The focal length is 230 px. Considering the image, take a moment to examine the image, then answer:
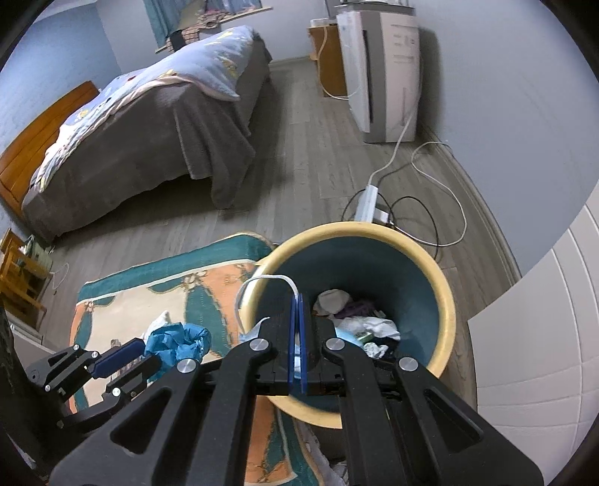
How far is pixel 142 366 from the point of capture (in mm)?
122

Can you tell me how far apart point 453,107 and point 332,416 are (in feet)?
2.846

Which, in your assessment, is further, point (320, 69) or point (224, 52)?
point (320, 69)

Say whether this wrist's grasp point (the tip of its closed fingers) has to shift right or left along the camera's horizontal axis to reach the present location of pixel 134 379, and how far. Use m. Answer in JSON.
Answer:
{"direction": "left", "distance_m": 0.117}

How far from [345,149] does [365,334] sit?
73.5 centimetres

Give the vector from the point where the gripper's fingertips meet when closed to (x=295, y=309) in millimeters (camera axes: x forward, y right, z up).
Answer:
(-20, -1, 5)

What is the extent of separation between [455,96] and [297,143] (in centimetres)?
69.3

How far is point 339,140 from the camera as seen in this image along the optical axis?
913mm

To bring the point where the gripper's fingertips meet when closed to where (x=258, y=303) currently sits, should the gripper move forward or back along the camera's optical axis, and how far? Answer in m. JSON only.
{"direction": "forward", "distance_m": 0.151}

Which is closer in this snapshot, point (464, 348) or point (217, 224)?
point (464, 348)

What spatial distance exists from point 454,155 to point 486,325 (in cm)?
58.7

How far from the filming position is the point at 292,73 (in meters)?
1.853

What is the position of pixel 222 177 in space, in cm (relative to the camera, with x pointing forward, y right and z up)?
(72.8, -25.1, 22.9)

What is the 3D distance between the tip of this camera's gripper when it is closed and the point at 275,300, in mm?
198

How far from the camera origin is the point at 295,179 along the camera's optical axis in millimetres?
806

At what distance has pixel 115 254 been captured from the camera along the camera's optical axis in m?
0.796

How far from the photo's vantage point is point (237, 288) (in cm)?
31.9

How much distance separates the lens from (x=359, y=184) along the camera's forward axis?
734mm

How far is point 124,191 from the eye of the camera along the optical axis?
0.771m

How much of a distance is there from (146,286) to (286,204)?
0.503 m

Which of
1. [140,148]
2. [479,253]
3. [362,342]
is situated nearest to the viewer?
[362,342]

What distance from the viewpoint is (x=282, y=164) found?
34.58 inches

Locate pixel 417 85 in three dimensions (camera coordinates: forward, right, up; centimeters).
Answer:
(62.0, 45.4, 60.2)

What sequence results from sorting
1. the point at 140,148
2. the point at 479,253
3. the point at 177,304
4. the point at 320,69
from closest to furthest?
the point at 177,304, the point at 479,253, the point at 140,148, the point at 320,69

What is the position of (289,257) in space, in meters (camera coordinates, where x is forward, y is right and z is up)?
(0.313, -0.009, -0.017)

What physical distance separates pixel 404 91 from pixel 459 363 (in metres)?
0.887

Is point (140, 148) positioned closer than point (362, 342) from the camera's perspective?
No
